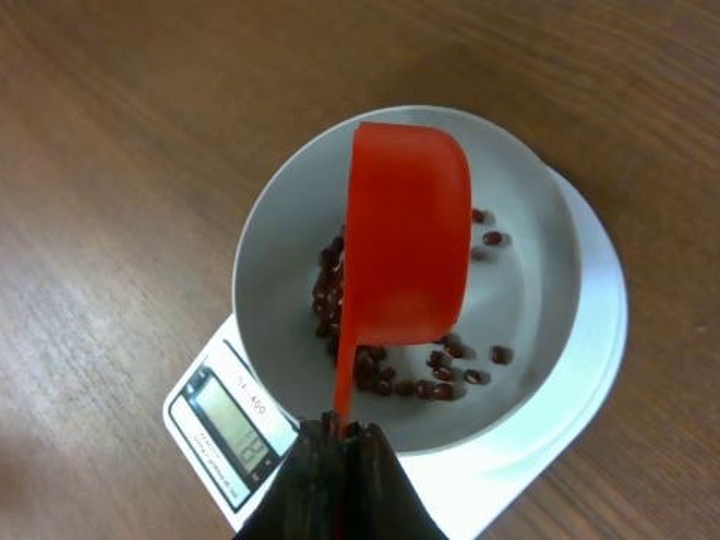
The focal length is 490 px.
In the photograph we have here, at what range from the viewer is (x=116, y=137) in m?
0.351

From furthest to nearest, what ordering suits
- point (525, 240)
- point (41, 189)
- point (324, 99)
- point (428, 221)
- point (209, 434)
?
1. point (41, 189)
2. point (324, 99)
3. point (209, 434)
4. point (525, 240)
5. point (428, 221)

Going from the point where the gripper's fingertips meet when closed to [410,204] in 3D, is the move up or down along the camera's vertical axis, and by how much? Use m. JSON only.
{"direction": "up", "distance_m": 0.049}

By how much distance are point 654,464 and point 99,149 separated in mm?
387

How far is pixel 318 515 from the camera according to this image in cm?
6.3

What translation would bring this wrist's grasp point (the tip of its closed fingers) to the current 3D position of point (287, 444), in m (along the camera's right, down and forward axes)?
(-0.032, 0.048, 0.136)

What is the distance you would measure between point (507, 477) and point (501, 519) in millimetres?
31

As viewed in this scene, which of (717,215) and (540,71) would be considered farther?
(540,71)

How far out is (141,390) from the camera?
291 millimetres

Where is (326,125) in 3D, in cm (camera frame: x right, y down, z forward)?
(-2.0, -8.7, 29.2)

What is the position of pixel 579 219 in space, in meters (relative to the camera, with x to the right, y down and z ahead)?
(0.086, -0.020, 0.192)

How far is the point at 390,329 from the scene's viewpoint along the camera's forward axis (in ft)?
0.360

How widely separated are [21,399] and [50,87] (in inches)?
9.82

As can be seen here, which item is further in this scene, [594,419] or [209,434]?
[209,434]

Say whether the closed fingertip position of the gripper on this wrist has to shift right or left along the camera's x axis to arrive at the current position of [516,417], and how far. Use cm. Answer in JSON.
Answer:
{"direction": "right", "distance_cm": 6.1}

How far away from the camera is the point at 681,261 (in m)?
0.213

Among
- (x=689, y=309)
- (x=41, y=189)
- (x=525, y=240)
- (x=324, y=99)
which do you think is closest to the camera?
(x=525, y=240)

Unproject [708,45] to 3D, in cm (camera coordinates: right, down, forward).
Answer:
(16.4, -10.6, 23.0)

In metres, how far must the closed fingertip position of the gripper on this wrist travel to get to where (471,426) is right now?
0.070

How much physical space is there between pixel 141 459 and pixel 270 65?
0.257m

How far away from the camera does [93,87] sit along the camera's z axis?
0.373 m

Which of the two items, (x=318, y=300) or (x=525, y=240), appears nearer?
(x=525, y=240)

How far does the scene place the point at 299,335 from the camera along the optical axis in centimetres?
19.9

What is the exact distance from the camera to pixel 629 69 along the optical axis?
0.240m

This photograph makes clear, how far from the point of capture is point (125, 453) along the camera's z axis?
0.284 m

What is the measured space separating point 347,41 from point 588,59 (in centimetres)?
14.0

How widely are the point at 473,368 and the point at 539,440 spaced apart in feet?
0.114
